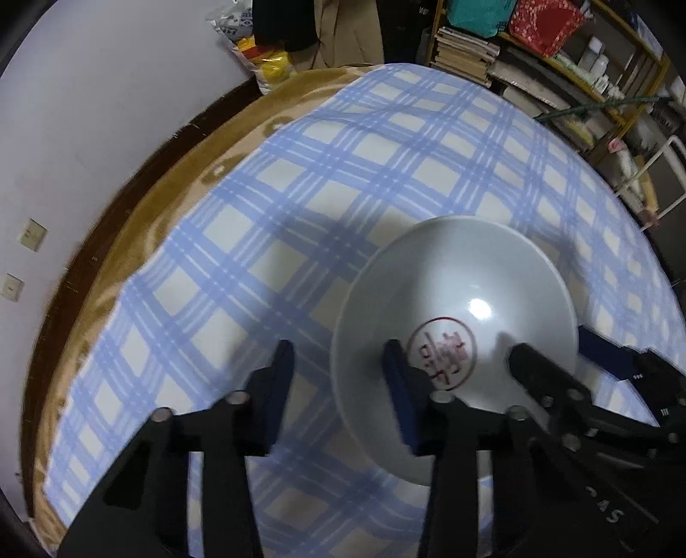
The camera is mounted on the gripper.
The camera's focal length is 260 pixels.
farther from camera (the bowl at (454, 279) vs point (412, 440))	bowl at (454, 279)
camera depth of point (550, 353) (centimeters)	9.7
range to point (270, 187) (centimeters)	18.0
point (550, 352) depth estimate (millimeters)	97
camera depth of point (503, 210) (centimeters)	16.3
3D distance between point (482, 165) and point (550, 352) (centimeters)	15.3
